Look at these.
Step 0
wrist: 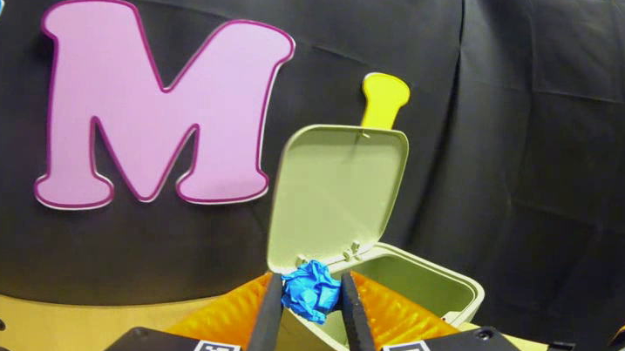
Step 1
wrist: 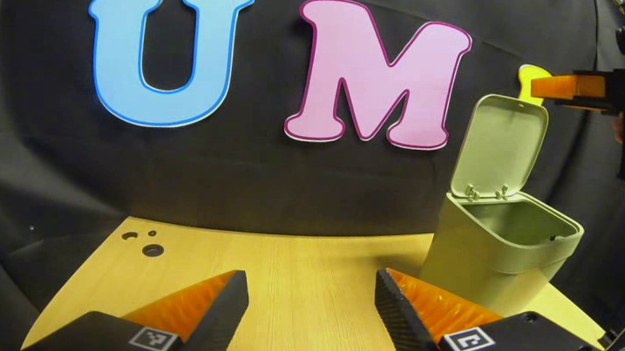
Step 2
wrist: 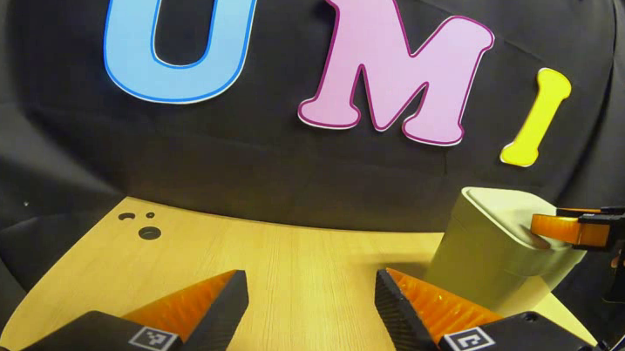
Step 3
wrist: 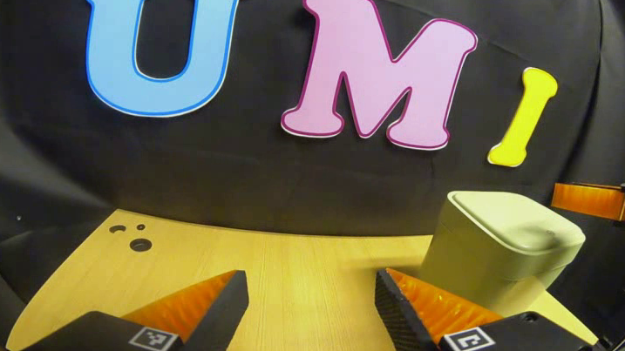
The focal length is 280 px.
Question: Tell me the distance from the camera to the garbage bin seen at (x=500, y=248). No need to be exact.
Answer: 256 mm.

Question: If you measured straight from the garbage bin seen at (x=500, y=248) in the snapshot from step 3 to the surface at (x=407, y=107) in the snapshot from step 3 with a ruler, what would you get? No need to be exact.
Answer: I get 349 mm.

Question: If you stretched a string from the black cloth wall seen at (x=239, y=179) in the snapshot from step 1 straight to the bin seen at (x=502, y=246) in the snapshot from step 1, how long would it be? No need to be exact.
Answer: 486 mm

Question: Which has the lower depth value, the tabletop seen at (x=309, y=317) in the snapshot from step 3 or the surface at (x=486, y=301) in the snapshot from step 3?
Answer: The surface at (x=486, y=301) in the snapshot from step 3 is nearer.

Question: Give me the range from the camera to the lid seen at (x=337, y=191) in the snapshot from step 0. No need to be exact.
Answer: About 316 mm.

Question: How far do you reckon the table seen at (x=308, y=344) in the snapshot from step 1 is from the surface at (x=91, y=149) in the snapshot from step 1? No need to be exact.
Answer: Best guess: 607 mm.

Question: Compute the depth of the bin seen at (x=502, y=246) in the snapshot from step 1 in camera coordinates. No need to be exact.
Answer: Its depth is about 264 mm.

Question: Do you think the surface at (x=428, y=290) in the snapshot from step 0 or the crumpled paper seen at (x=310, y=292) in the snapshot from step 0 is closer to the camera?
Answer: The crumpled paper seen at (x=310, y=292) in the snapshot from step 0 is closer.

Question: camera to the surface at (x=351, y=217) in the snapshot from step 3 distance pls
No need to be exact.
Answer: That's 638 mm.

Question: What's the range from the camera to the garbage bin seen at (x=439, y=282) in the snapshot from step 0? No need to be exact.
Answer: The garbage bin seen at (x=439, y=282) in the snapshot from step 0 sits about 307 mm away.

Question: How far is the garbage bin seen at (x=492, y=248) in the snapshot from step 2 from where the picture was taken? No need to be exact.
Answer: 290 mm from the camera.

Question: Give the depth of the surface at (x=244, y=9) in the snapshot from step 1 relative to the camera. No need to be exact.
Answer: Roughly 386 mm.

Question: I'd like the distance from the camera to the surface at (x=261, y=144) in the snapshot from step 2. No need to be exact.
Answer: About 520 mm.

